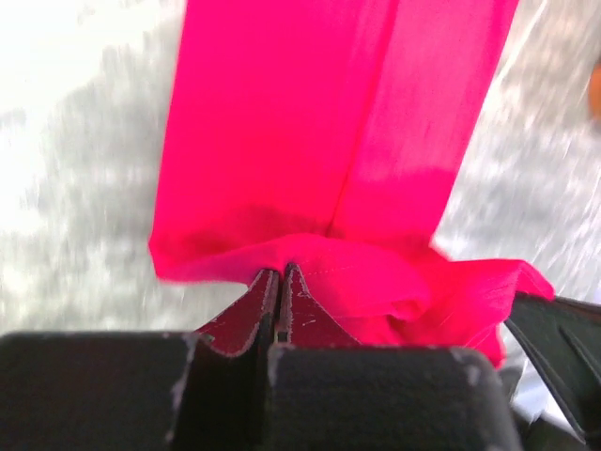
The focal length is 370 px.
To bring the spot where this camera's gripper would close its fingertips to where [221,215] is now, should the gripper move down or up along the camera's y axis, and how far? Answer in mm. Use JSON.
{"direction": "up", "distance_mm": 25}

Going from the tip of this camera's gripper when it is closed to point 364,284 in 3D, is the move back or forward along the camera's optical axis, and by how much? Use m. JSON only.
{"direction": "forward", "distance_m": 0.029}

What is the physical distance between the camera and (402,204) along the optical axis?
0.29 m

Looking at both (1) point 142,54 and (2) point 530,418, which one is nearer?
(1) point 142,54

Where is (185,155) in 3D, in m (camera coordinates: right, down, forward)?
(-0.063, -0.040, 0.202)

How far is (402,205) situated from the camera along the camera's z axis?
294 mm

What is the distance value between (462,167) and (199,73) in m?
0.23

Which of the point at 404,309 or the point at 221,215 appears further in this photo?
the point at 221,215

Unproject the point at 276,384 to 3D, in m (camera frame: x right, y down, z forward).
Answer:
(-0.002, 0.013, 0.031)

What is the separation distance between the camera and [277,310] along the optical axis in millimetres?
101

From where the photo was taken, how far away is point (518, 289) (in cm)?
21.2

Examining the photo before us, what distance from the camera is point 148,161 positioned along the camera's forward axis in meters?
0.20

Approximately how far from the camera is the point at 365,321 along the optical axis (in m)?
0.18

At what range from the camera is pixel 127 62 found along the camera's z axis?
0.18m

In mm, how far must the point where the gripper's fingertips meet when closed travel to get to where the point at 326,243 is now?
39

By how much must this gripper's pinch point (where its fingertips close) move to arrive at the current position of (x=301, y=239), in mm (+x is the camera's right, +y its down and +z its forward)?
(7, -12, 34)

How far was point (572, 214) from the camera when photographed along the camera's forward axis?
17.66 inches

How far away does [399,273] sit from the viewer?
19.3 cm

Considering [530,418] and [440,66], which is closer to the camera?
[440,66]

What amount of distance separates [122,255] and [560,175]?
0.44 metres

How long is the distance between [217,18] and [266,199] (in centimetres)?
10.4

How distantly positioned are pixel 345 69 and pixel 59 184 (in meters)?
0.17

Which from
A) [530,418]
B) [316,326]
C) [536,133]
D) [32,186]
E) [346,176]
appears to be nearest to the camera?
[316,326]

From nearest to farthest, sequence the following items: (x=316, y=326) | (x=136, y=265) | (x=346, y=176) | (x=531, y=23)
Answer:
(x=316, y=326), (x=136, y=265), (x=346, y=176), (x=531, y=23)

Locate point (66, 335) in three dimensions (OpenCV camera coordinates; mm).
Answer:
(-22, 10, 34)

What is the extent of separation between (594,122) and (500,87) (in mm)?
179

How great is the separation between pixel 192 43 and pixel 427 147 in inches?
7.36
